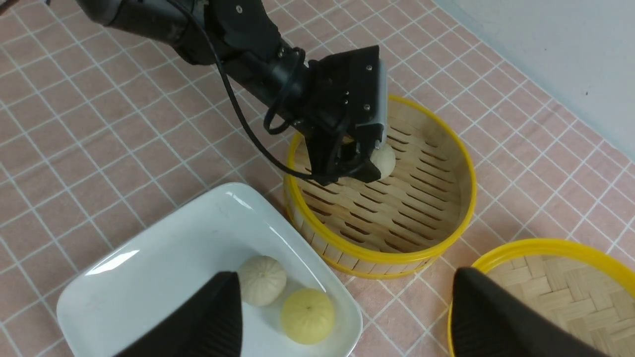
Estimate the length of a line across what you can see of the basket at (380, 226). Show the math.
Actual span ≈ 22.7 cm
Opposite edges: (316, 251), (460, 141)
Span in pixels = √((460 − 316)² + (251 − 141)²) = 181 px
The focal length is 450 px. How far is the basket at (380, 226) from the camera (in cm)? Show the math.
Distance from the camera = focal length × actual span / span in pixels = 450 × 22.7 / 181 = 56.4 cm
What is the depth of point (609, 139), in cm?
67.1
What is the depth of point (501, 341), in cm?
8.9
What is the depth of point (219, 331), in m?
0.099
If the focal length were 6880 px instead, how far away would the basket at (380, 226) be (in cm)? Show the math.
Distance from the camera = focal length × actual span / span in pixels = 6880 × 22.7 / 181 = 862.9 cm
